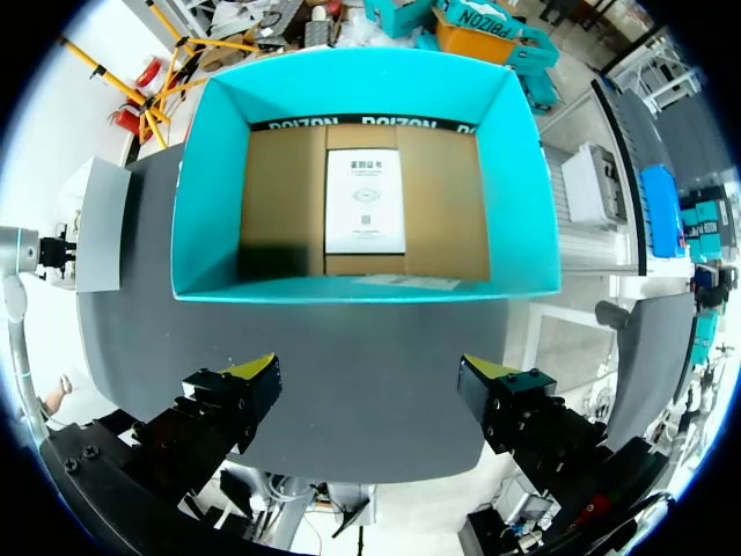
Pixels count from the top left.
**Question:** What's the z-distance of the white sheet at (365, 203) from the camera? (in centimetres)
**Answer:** about 34.7 cm

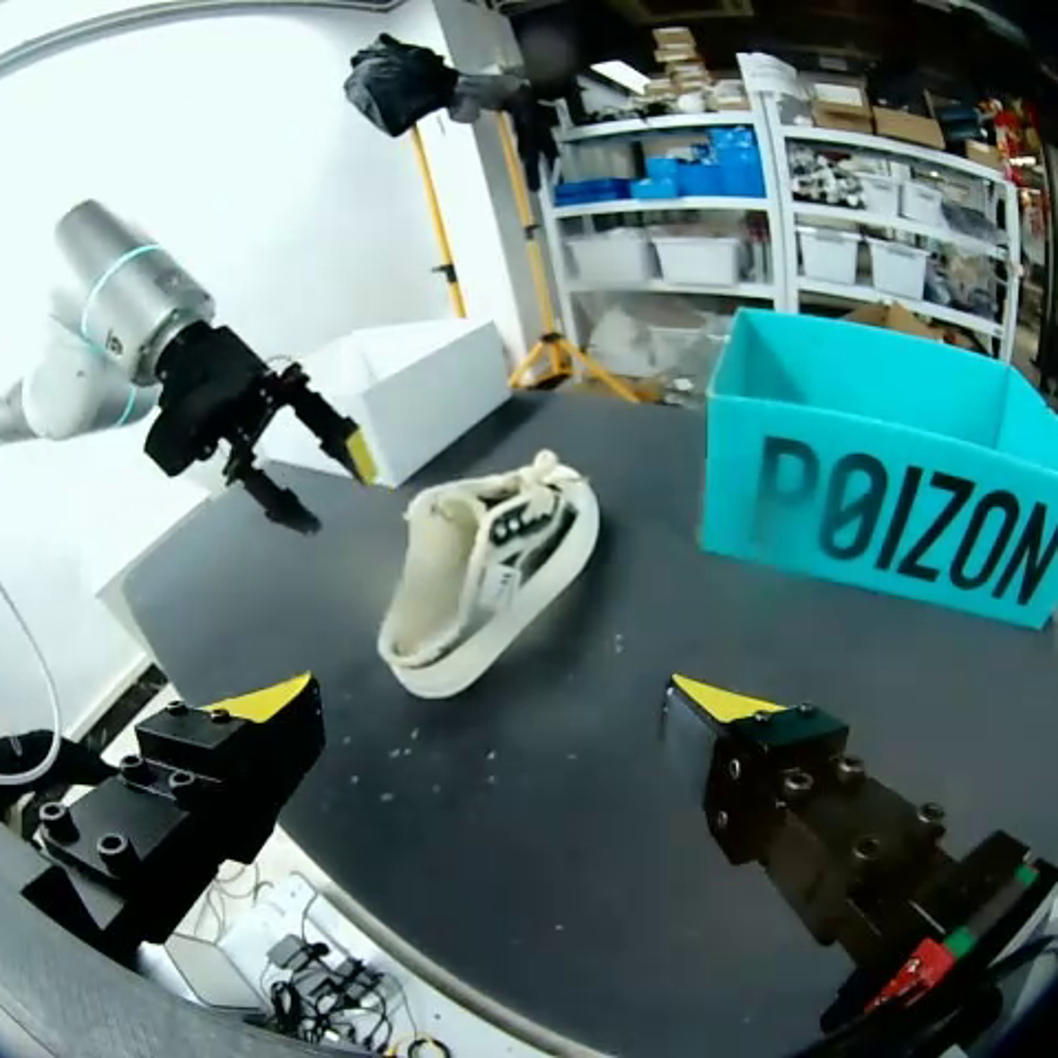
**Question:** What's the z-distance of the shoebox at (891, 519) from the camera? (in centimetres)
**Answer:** about 26.5 cm

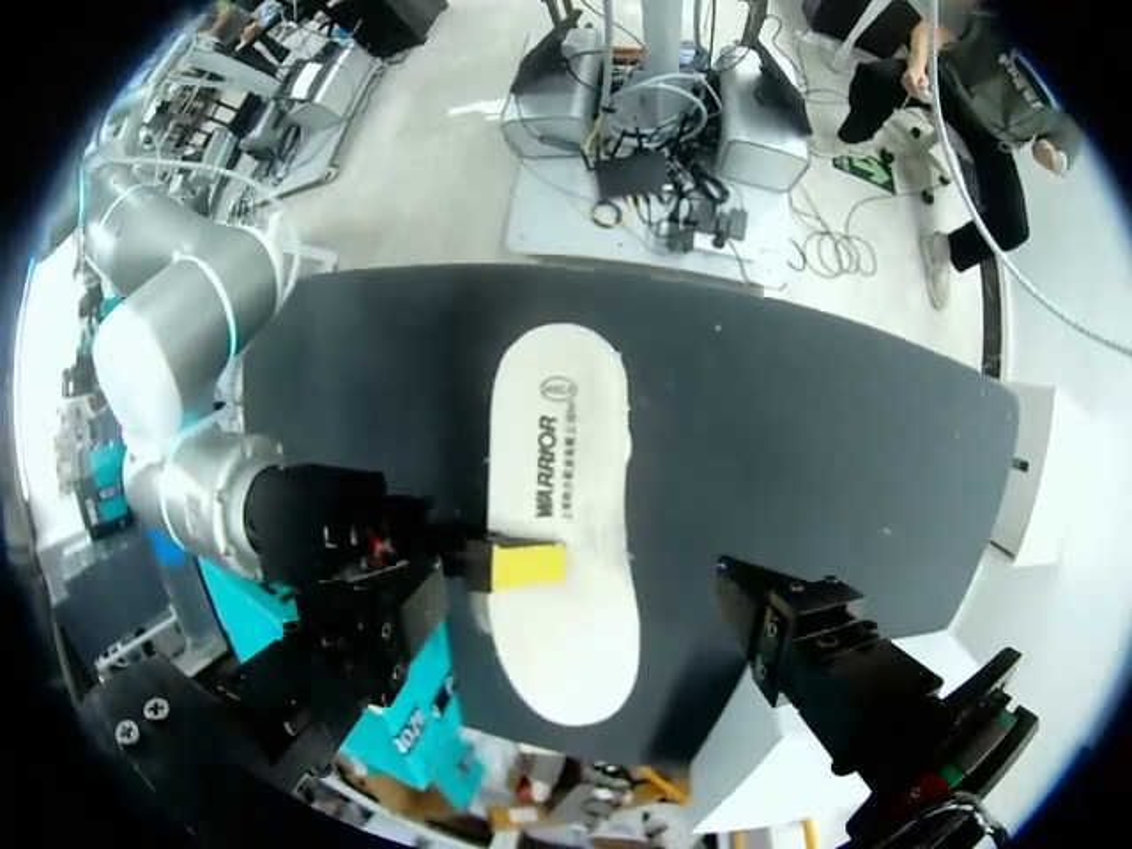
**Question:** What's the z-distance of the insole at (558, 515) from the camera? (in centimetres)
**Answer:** about 18.4 cm

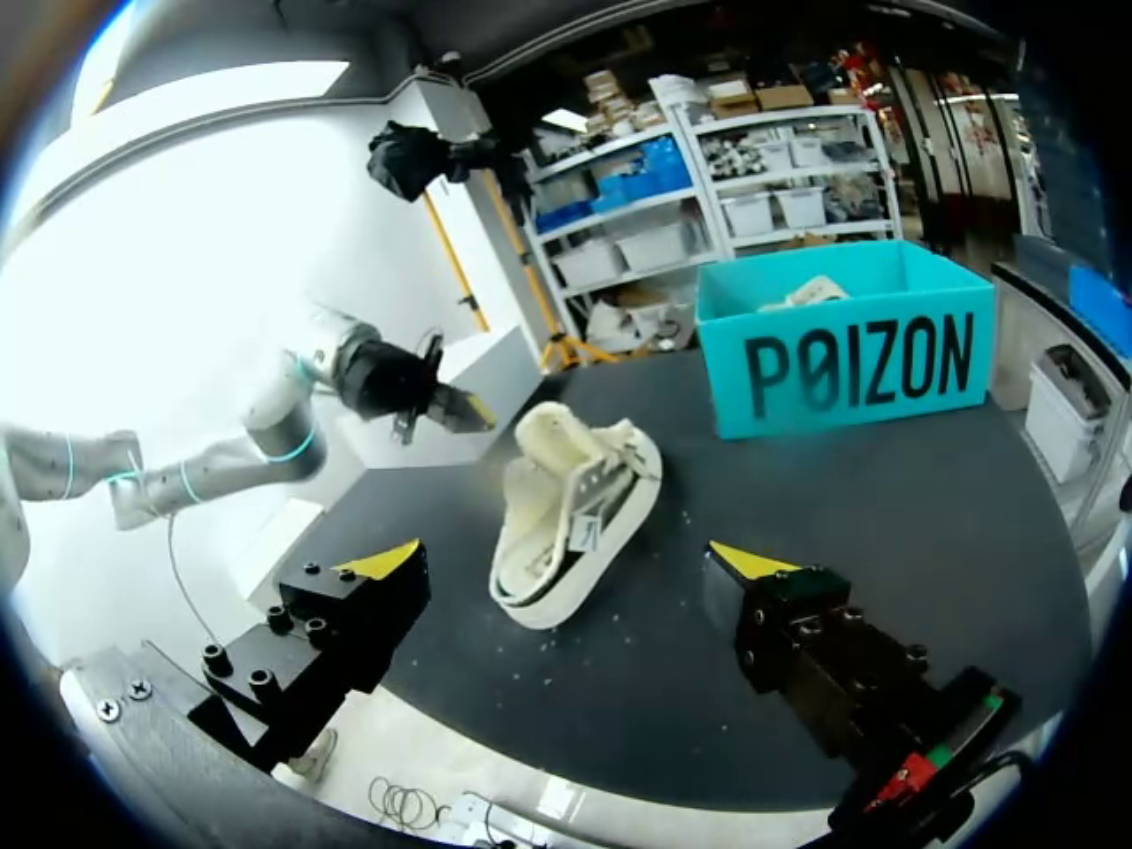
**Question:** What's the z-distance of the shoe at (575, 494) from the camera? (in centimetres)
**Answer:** about 33.3 cm

